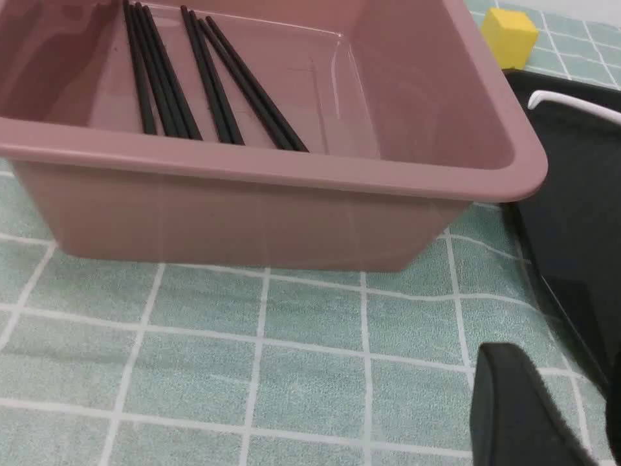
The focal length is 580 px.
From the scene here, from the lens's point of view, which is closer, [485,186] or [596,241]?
[485,186]

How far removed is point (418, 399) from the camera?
0.247m

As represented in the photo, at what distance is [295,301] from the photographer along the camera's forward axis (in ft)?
0.887

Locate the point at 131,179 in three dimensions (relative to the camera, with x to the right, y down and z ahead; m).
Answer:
(-0.062, -0.019, 0.208)

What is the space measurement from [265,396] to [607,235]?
24.5 cm

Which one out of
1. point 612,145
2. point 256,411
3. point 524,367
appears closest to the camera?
point 524,367

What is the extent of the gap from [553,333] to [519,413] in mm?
219

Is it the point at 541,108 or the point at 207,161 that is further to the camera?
the point at 541,108

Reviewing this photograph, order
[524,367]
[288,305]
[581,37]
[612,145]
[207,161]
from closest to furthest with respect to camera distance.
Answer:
[524,367] → [207,161] → [288,305] → [612,145] → [581,37]

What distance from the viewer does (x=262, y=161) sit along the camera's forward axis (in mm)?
198

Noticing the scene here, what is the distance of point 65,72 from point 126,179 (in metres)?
0.131

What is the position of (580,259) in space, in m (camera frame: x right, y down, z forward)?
(0.157, 0.016, 0.333)

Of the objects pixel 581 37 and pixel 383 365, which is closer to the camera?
pixel 383 365

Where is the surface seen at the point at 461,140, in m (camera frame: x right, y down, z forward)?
(0.074, -0.045, 0.284)

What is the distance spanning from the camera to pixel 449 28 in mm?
312

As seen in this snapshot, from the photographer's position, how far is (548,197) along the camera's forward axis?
366 mm

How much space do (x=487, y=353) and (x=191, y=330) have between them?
16.5 centimetres

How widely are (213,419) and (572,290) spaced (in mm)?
184

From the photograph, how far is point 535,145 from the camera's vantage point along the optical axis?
0.245 meters

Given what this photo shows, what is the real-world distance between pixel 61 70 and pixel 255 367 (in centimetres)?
17.7

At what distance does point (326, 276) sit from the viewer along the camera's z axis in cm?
28.5

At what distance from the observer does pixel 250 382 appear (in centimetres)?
23.7

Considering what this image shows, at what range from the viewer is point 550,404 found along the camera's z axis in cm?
9.2
